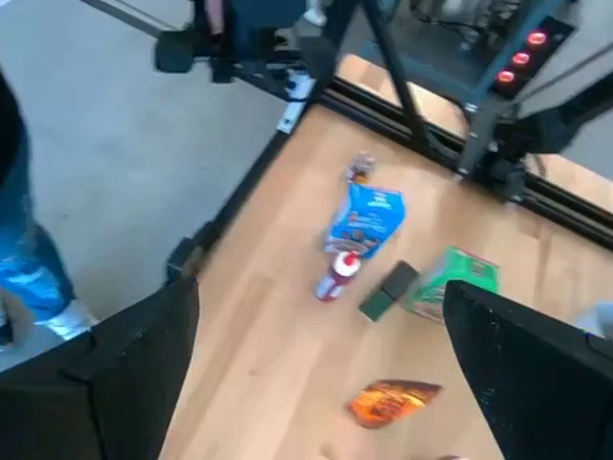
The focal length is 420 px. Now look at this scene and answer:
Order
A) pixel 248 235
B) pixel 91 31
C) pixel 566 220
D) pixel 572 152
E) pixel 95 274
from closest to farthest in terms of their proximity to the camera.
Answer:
pixel 248 235 → pixel 566 220 → pixel 95 274 → pixel 91 31 → pixel 572 152

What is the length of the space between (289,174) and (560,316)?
19.25 inches

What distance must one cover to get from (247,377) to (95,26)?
2.077 metres

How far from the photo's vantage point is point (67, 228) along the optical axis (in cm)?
140.7

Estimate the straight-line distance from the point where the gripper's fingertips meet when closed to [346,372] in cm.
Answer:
46.7

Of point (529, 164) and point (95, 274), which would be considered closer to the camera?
point (529, 164)

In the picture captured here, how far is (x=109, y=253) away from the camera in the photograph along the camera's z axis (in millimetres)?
1400

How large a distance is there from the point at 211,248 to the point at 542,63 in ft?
7.325

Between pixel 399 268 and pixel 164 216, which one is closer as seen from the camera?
pixel 399 268

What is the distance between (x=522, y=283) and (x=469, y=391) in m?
0.223

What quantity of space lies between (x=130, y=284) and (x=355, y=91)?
0.998m

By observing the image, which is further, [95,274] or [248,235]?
[95,274]

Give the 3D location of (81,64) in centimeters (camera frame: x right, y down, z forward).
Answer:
(-101.3, -74.2, 179.4)

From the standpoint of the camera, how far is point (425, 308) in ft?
1.951

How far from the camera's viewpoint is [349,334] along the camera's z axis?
0.571m

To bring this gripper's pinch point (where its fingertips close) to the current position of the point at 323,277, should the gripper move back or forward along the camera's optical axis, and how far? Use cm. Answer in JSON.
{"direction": "forward", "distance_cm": 45.4}

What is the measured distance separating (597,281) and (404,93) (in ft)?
1.521

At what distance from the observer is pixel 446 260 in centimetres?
53.0

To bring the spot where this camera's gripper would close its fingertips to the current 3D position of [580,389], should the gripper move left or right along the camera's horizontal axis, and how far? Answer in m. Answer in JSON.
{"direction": "right", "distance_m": 0.037}

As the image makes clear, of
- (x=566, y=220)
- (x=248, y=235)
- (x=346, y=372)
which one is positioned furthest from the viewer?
(x=566, y=220)

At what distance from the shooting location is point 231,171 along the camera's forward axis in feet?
5.563

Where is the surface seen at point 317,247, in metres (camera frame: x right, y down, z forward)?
(0.015, 0.026, 0.629)

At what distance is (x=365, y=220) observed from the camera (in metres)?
0.553

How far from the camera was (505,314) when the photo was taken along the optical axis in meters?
0.084

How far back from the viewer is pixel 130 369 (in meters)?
0.068

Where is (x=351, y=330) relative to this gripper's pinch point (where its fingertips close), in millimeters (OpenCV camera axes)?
(56, 120, 464)

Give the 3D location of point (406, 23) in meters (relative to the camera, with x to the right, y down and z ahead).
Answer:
(0.516, -1.067, 2.151)
